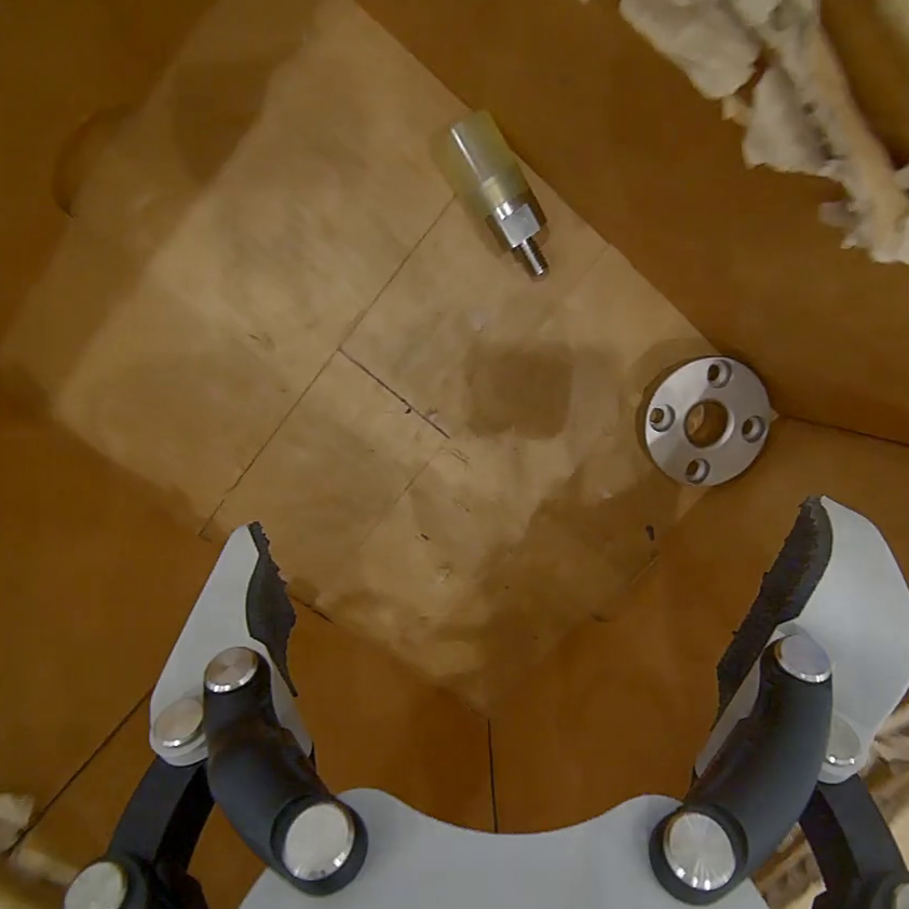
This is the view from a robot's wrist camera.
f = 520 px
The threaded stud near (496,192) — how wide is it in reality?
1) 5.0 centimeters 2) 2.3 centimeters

2) 2.3 centimeters

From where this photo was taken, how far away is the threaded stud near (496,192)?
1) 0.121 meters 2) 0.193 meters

2) 0.193 meters

